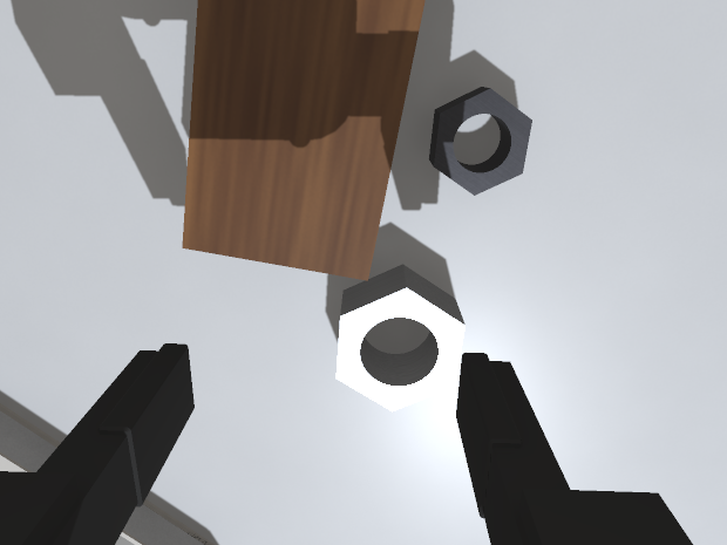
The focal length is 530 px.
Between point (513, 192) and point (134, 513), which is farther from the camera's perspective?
point (134, 513)

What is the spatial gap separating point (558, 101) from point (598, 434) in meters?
0.124

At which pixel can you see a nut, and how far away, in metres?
(413,366), 0.179 metres

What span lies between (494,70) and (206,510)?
197 millimetres

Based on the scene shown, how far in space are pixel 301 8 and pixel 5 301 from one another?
0.146 m

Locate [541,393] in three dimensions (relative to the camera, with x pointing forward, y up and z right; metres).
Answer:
(0.195, -0.044, 0.065)

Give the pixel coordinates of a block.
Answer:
(296, 125)

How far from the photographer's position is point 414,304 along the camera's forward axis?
160 mm

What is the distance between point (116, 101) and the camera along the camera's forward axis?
159mm

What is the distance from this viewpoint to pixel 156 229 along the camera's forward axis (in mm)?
173

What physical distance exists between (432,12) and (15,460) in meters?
0.205

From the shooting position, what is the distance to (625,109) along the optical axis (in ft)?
0.520

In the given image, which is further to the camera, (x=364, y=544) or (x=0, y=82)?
(x=364, y=544)

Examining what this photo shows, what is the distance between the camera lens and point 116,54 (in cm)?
15.4

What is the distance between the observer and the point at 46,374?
0.636ft

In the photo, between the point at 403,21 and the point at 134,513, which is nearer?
the point at 403,21

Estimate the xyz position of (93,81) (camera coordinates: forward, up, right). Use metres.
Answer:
(0.157, 0.056, -0.080)

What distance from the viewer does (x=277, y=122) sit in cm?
12.4

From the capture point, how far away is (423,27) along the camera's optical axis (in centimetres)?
15.1
